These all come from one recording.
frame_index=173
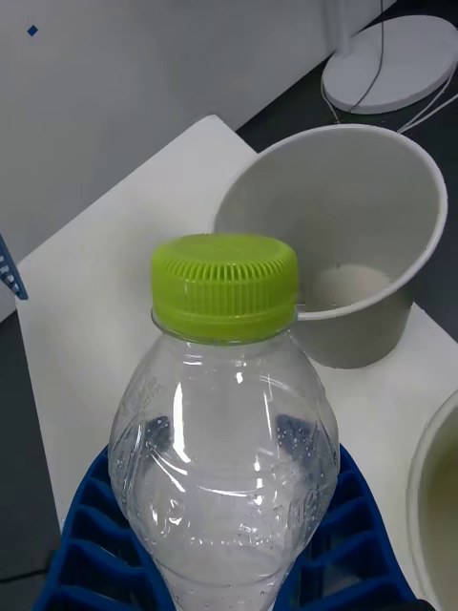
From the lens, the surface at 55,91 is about 1.39 m away.
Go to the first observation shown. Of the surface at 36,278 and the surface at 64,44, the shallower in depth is the surface at 36,278.
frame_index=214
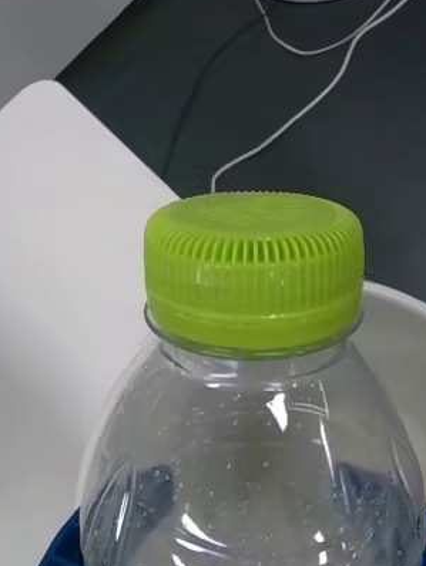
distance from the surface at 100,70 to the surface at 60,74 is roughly 0.14 m
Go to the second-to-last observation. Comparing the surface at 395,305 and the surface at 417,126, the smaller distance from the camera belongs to the surface at 395,305.
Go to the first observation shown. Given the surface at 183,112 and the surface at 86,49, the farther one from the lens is the surface at 183,112.
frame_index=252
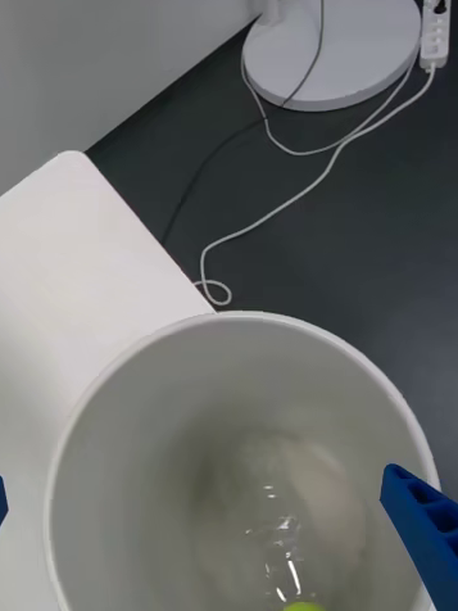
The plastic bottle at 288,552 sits 0.43 m from the camera.
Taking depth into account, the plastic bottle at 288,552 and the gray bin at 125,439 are 0.20 m apart.
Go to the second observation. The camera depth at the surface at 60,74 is 1.74 m.
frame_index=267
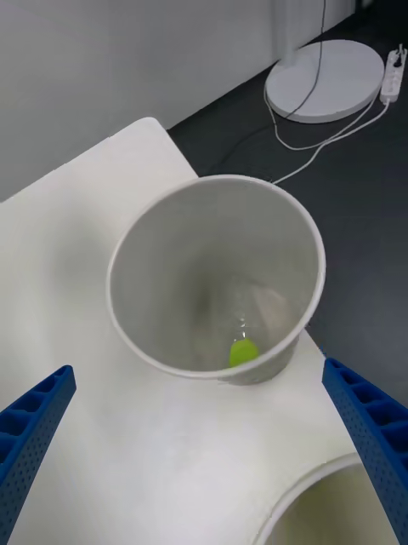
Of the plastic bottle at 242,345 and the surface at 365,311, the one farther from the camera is the surface at 365,311.
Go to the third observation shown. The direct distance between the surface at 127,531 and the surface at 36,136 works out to 1.57 m.
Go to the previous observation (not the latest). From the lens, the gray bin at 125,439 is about 0.34 m away.
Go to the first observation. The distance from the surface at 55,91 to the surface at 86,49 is 0.19 m.
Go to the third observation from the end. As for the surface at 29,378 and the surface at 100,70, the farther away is the surface at 100,70.
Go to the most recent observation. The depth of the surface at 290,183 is 1.49 m.
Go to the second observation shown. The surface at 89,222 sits 0.60 m from the camera.
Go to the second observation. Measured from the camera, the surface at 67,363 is 0.56 m away.
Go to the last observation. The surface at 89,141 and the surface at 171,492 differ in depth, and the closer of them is the surface at 171,492.
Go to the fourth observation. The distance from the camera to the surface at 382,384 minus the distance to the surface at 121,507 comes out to 0.61 m.
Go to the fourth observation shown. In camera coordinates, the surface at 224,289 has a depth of 0.53 m.
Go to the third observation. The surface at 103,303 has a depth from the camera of 0.60 m.
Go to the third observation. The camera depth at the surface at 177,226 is 1.55 m.
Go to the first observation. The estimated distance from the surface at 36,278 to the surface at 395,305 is 0.77 m.
